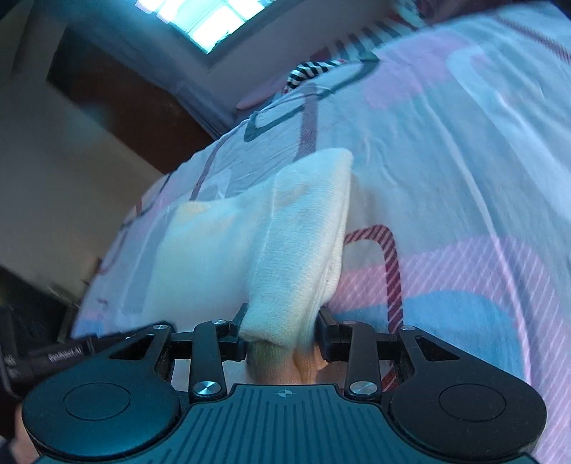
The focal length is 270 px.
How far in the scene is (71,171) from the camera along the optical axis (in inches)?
71.45

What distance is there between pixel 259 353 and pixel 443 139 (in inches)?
6.96

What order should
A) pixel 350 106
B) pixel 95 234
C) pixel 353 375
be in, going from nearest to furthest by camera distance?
pixel 353 375
pixel 350 106
pixel 95 234

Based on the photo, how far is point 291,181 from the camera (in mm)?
161

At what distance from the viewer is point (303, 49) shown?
1.418m

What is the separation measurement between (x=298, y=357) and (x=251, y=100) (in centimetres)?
173.0

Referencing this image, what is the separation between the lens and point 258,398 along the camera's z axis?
0.178ft

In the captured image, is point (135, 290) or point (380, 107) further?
point (135, 290)

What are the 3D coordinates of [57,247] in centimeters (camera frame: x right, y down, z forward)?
(-199.8, -0.2, 169.8)

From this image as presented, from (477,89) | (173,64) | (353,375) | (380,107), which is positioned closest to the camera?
(353,375)

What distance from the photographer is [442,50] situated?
20.1cm

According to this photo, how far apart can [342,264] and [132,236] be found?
1.785 feet

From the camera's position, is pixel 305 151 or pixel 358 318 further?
pixel 305 151

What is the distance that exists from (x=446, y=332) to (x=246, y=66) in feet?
6.591

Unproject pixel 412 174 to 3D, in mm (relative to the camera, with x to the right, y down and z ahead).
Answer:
(83, -48, 156)

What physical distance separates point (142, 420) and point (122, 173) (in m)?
2.782

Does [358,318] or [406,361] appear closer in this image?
[406,361]

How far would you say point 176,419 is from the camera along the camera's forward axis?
45 millimetres

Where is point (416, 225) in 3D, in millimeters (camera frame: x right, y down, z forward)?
(73, -12, 136)

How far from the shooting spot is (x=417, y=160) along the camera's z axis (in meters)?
0.158

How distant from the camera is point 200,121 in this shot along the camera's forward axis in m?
1.807

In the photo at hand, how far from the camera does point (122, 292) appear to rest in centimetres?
40.9

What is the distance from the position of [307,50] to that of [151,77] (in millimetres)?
1144
